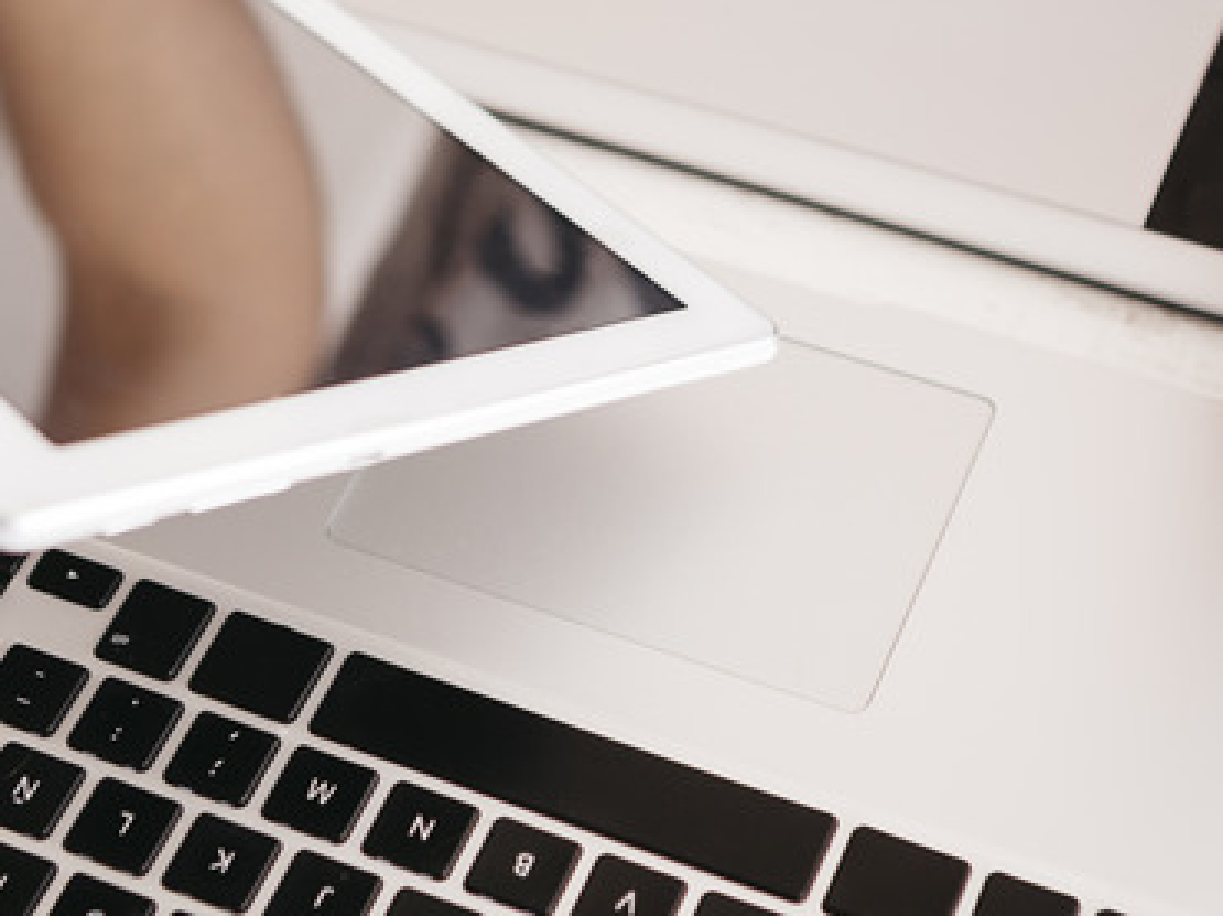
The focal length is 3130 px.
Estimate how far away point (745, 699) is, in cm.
50.7
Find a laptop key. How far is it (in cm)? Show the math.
Position in the image: (576, 775)
Edge pixels: (325, 696), (867, 914)
Size in the image = √((867 - 325)² + (914 - 696)²) = 584 px
Physical size ≈ 9.2 cm
Depth = focal length × physical size / size in the image = 3130 × 9.2 / 584 = 49.3 cm
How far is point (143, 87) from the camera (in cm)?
52.9
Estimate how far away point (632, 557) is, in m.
0.526
